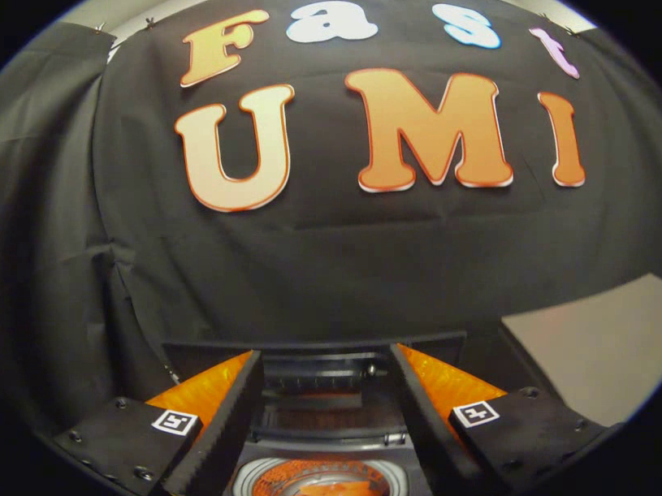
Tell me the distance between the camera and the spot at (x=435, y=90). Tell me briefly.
Approximately 45.0 cm.
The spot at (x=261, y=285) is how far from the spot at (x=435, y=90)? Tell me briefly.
Around 64.1 cm.
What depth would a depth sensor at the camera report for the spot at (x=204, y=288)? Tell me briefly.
Looks like 61.8 cm.
